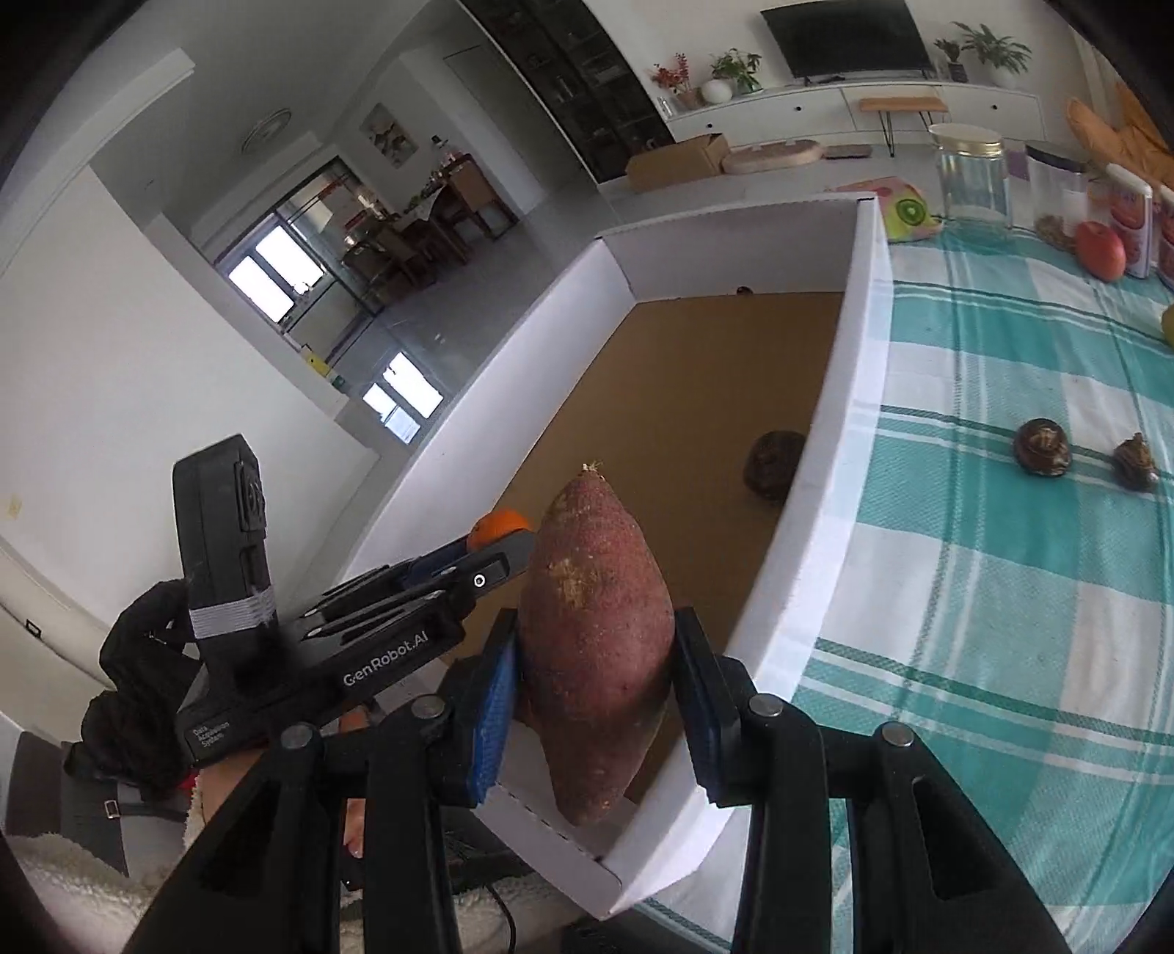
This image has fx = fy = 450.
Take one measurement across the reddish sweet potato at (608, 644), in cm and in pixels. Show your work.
Actual size ≈ 3.5 cm
Edges: (519, 644), (671, 644)
Size in pixels = 671 - 519 = 152 px
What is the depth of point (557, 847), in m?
0.128
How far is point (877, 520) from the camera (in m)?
0.236
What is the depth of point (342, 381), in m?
3.303
